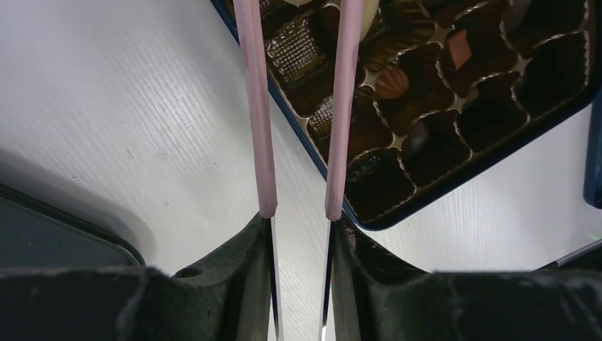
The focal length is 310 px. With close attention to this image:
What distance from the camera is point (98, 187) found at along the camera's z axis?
20.1 cm

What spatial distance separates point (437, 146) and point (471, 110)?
34 millimetres

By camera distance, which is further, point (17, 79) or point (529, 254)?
point (529, 254)

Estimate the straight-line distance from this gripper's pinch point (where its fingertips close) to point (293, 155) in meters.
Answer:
0.082

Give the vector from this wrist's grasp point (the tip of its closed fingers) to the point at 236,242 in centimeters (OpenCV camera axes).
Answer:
(-2.0, 0.4, -5.3)

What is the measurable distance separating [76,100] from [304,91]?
133 millimetres

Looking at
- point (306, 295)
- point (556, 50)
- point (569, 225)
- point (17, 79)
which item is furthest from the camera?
point (569, 225)

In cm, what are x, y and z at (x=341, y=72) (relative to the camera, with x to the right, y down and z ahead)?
(1.1, -3.1, 9.5)

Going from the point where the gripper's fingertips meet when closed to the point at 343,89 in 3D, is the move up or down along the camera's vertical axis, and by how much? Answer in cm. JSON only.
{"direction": "up", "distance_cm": 4.4}

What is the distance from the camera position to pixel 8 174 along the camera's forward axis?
185mm

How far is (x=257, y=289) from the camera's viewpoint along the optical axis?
0.077m

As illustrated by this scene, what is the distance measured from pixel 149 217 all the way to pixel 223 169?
0.213ft

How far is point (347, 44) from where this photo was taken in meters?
0.091

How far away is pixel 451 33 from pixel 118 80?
0.193 metres

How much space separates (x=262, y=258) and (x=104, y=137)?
0.517 feet

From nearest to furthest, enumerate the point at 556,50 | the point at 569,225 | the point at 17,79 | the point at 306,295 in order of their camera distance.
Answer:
the point at 17,79 < the point at 556,50 < the point at 306,295 < the point at 569,225

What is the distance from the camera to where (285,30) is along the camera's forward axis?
0.181 meters

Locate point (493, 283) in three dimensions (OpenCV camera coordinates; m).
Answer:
(0.021, 0.012, 0.033)

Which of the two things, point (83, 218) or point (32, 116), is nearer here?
point (32, 116)

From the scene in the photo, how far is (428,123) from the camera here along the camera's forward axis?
209mm

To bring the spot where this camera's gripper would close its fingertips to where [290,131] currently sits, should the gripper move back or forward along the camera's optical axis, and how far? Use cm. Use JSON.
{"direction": "forward", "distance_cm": 6.6}

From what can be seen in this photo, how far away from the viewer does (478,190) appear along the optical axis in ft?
0.937

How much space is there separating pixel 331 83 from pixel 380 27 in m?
0.049

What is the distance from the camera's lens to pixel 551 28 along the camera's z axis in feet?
0.602

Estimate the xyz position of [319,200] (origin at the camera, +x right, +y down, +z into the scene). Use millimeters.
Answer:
(11, 23, 249)

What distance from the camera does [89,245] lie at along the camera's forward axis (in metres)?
0.217
